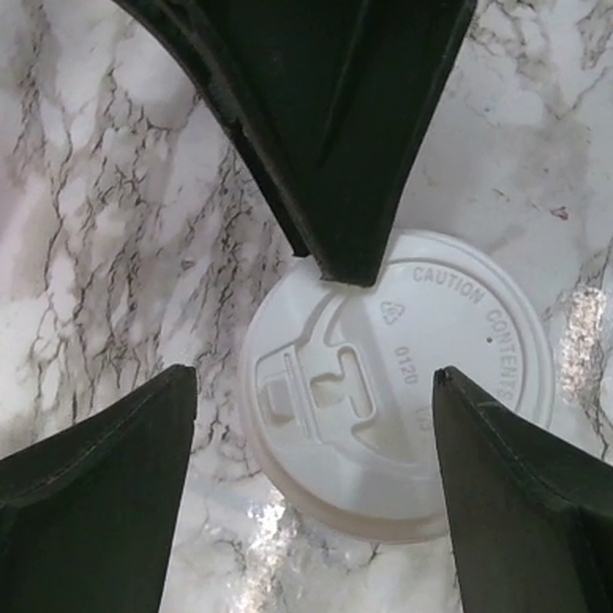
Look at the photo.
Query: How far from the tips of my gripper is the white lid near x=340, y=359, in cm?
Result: 2.1 cm
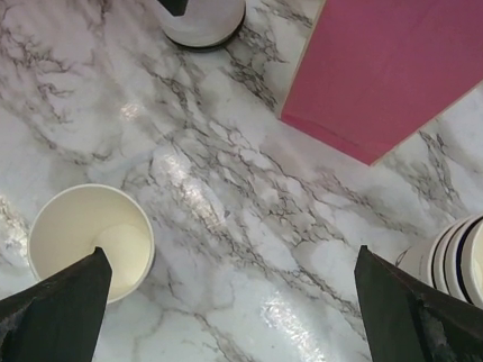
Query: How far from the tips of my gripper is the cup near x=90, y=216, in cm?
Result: 25.8 cm
